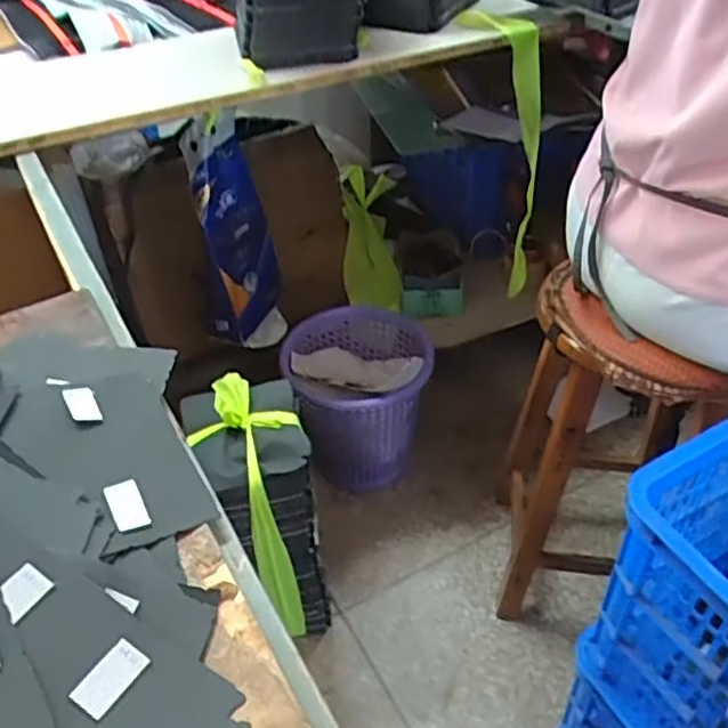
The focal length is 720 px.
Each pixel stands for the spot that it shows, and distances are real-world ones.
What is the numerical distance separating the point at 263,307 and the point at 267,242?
0.478ft

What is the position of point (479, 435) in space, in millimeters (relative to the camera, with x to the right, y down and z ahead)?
(240, 148, 1500)

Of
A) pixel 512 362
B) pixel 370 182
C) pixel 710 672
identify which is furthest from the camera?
pixel 370 182

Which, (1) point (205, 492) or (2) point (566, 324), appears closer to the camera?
(1) point (205, 492)

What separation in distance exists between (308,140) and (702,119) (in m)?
1.337

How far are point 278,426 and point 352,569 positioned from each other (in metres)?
0.432

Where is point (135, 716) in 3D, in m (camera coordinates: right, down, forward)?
(-0.118, 0.181, 0.371)

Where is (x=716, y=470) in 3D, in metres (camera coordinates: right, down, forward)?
(0.366, 0.111, 0.751)

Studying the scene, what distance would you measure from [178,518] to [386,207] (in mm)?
1706

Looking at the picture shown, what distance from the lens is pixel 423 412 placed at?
1502 mm

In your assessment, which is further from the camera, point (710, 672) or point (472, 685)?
point (472, 685)

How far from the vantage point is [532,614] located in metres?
1.246

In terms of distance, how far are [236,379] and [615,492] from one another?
32.26 inches

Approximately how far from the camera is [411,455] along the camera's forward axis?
57.68 inches

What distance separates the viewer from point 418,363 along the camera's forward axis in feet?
4.215

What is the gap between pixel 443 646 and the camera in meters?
1.223

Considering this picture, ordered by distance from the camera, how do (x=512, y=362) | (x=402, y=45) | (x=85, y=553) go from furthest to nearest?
(x=512, y=362)
(x=402, y=45)
(x=85, y=553)

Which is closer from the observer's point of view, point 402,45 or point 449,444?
point 402,45

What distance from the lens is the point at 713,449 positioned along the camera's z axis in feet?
2.322

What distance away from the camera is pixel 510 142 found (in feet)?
5.179

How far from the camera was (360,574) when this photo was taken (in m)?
1.347

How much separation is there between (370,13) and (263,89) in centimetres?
39.2

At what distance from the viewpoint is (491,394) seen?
151.4 cm
